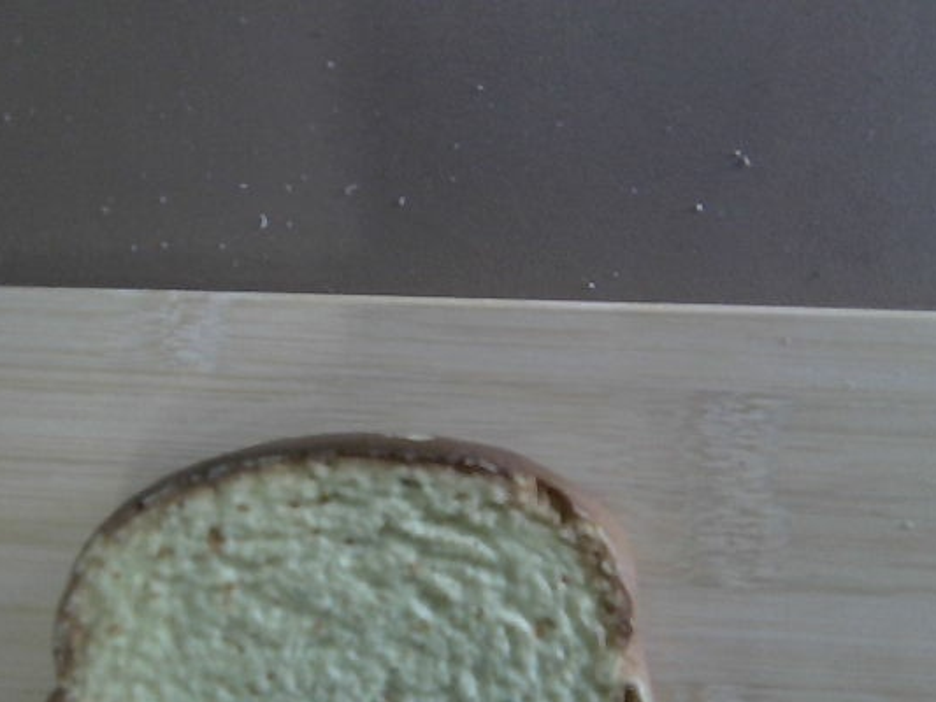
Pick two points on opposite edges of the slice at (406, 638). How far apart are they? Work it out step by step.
Real size ≈ 10.2 cm
Endpoints: (55, 638), (634, 638)
Size in the image = 634 − 55 = 579 px
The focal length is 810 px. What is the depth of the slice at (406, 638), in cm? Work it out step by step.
Depth = focal length × real size / size in the image = 810 × 10.2 / 579 = 14.3 cm
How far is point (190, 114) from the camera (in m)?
0.183
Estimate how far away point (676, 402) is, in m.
0.158
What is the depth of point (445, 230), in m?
0.179
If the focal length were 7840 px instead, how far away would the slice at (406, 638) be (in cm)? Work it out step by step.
Depth = focal length × real size / size in the image = 7840 × 10.2 / 579 = 138.1 cm
